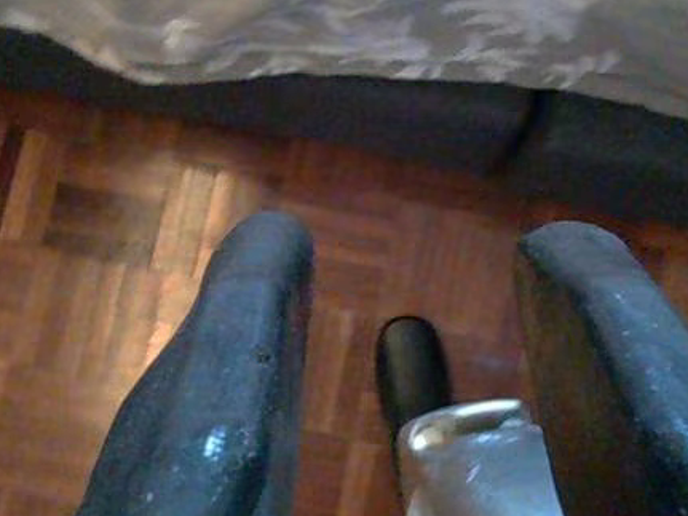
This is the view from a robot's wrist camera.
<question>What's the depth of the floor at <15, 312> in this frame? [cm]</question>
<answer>Approximately 70.4 cm.</answer>
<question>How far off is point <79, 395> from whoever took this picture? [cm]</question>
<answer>Approximately 69.1 cm.</answer>
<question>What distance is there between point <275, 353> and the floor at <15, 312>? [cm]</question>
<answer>Approximately 72.8 cm.</answer>
